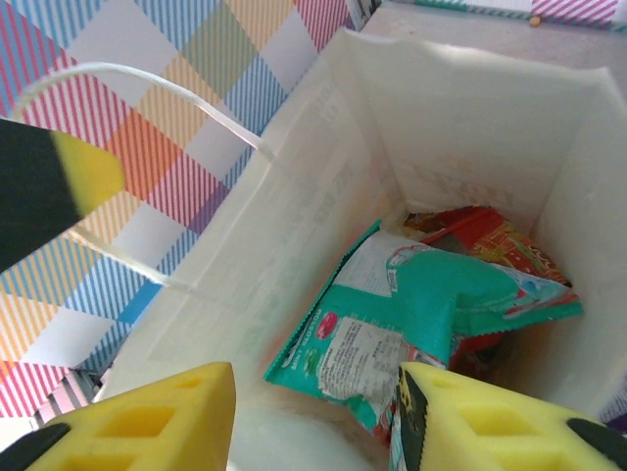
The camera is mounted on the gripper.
distance camera the spot at x=298, y=144
[A] 0.104 m [B] 0.203 m
Answer:
B
distance camera the teal-green foil packet at pixel x=431, y=295
[A] 0.275 m [B] 0.121 m [C] 0.182 m
Answer:
C
distance camera the red packet at pixel x=495, y=240
[A] 0.442 m [B] 0.236 m [C] 0.830 m
Answer:
B
distance camera the spot at x=298, y=35
[A] 0.863 m [B] 0.576 m [C] 1.939 m [D] 1.294 m
Answer:
B
distance camera the spot at x=594, y=199
[A] 0.155 m [B] 0.079 m [C] 0.305 m [D] 0.040 m
Answer:
A
